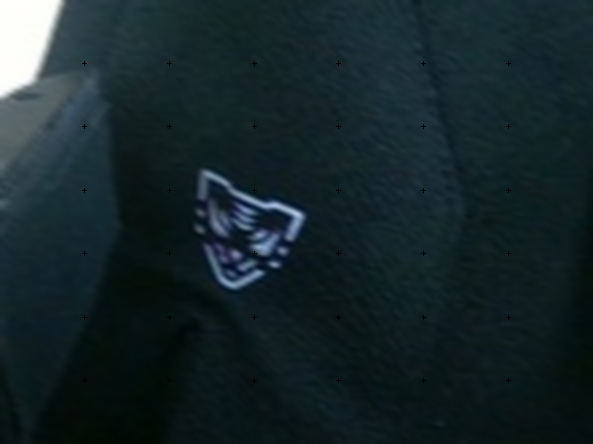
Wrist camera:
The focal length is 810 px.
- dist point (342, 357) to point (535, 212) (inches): 1.1
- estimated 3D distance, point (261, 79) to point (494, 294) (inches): 1.4
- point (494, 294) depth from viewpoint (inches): 3.6
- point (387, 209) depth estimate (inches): 3.5
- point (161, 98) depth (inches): 3.7
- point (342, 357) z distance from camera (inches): 3.5
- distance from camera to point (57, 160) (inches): 3.2
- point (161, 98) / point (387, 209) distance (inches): 1.2
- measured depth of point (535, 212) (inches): 3.6
